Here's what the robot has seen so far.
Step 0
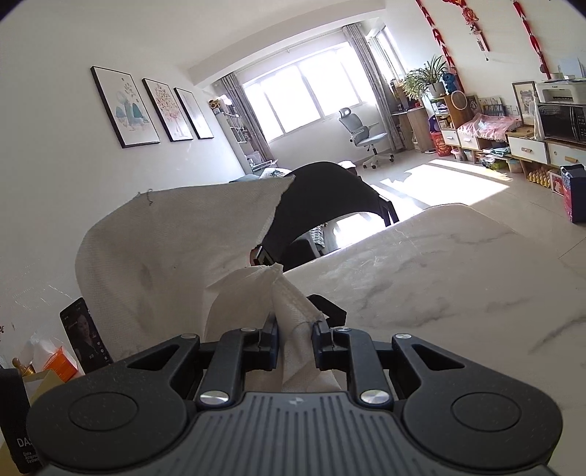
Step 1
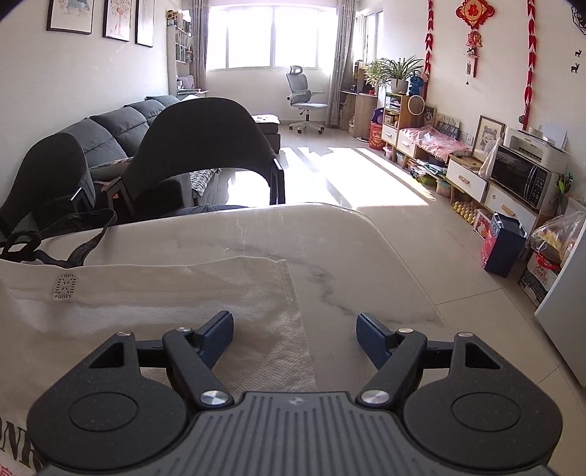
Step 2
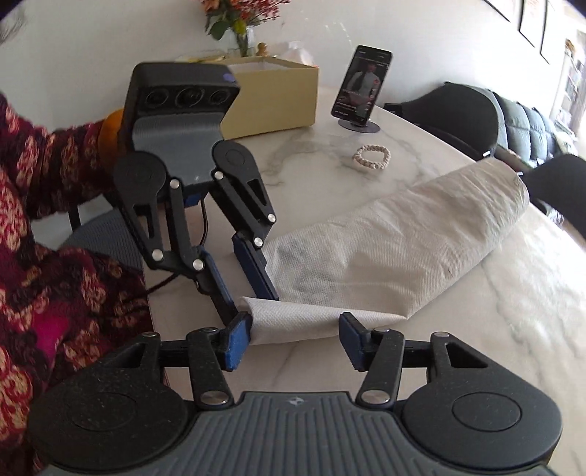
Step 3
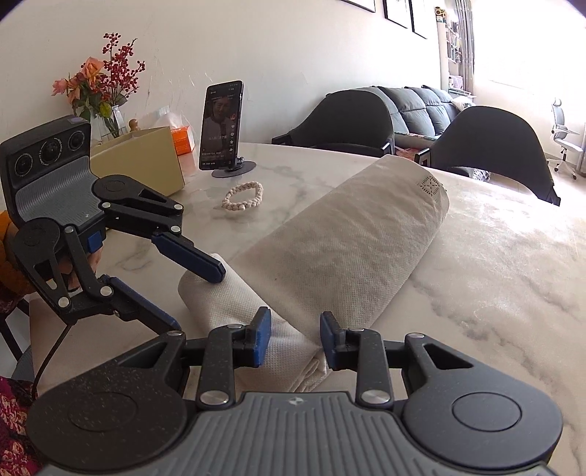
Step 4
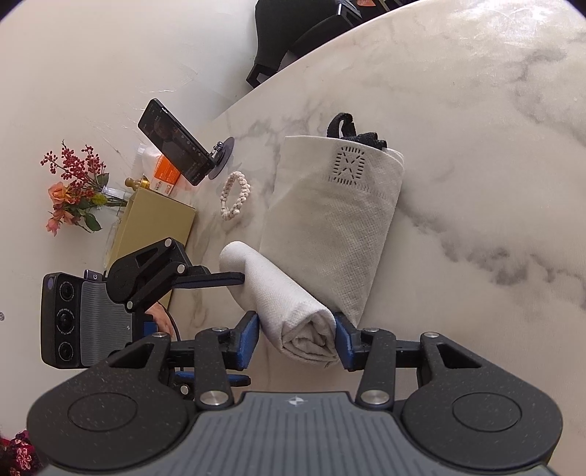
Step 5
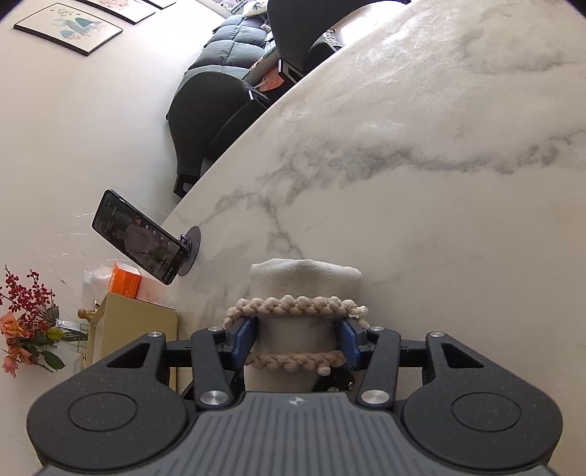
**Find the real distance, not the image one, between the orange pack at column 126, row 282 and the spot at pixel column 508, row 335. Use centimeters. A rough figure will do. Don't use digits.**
Seventy-three centimetres.

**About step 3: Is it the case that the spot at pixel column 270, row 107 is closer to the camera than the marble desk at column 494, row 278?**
No.

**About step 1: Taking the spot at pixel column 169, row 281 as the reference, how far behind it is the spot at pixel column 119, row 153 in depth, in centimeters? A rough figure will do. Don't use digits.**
One hundred sixteen centimetres.

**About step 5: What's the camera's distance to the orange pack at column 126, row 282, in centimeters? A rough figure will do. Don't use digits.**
Sixty centimetres.

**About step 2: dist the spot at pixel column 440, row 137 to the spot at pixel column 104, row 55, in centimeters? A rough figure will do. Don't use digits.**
One hundred thirty-six centimetres.

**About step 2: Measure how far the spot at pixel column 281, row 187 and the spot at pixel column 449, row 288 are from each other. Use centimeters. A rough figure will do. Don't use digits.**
Twenty-two centimetres.

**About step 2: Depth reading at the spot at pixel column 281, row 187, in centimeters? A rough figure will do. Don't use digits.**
Thirty-three centimetres.

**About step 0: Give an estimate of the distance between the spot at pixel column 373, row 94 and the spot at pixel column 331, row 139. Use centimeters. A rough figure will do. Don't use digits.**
One hundred seventeen centimetres.

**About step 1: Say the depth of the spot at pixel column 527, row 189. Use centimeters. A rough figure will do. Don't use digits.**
One hundred seventeen centimetres.

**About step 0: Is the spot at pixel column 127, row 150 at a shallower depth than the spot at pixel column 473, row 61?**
Yes.

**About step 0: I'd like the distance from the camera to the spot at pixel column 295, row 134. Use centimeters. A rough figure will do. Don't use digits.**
Four hundred sixty-three centimetres.

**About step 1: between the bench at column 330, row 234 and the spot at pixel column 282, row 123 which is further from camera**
The spot at pixel column 282, row 123.

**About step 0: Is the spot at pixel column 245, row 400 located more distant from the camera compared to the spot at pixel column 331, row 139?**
No.

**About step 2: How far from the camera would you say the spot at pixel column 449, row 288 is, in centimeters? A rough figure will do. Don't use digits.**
Twenty-three centimetres.

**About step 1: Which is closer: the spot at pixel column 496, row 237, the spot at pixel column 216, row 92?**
The spot at pixel column 496, row 237.

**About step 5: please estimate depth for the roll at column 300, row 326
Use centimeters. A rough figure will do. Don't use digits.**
Twelve centimetres.

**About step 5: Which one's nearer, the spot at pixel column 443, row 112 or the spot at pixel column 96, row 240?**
The spot at pixel column 443, row 112.

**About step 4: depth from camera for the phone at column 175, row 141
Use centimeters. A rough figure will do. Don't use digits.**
Forty centimetres.

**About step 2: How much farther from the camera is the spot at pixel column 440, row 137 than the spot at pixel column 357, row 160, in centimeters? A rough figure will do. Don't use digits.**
Sixty-nine centimetres.

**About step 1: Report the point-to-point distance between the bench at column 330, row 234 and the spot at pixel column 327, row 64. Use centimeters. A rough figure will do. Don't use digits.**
Four hundred ninety-one centimetres.

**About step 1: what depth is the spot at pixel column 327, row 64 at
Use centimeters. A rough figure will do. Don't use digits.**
Three hundred ninety centimetres.

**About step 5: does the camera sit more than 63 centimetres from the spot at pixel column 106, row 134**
Yes.

